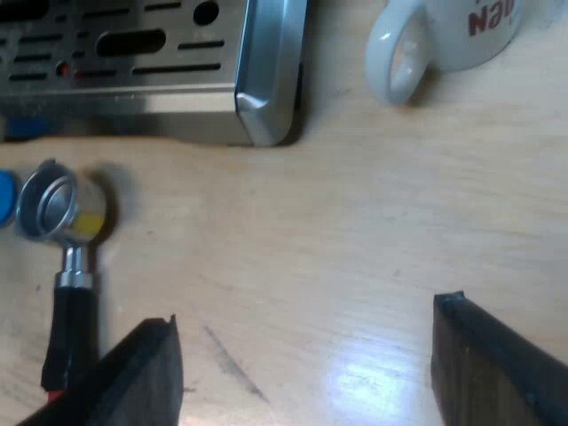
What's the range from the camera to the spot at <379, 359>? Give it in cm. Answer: 32.1 cm
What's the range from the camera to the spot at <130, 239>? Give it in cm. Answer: 39.9 cm
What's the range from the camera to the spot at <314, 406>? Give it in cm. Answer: 32.8 cm
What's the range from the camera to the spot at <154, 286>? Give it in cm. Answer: 38.4 cm
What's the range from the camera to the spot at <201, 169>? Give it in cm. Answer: 39.2 cm
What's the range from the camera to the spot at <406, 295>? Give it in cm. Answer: 32.4 cm
